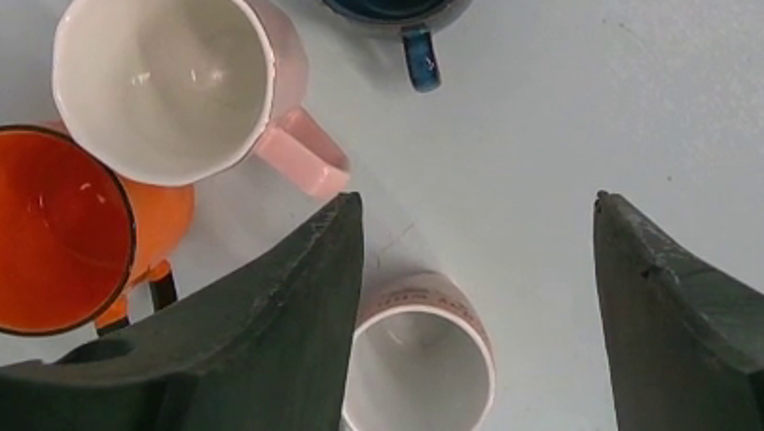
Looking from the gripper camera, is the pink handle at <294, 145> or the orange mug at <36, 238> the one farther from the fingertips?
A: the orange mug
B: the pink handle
A
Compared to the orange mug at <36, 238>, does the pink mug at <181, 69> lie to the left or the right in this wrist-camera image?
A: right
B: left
A
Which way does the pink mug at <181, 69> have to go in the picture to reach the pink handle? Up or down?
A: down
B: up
A
